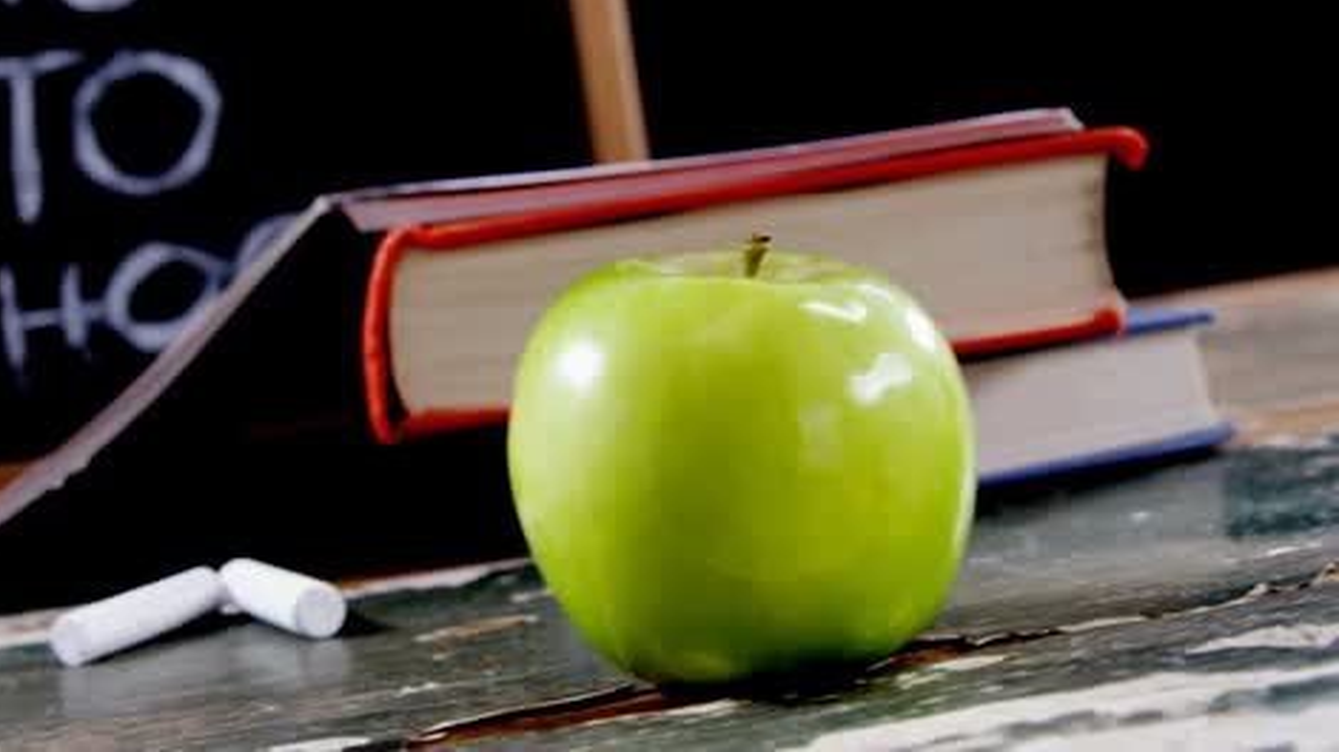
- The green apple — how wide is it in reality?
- 7.5 centimeters
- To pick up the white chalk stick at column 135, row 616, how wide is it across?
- 0.9 centimeters
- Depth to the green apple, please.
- 42.7 centimeters
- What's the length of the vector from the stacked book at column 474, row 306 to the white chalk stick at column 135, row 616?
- 8.9 centimeters
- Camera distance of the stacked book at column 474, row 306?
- 53.3 centimeters
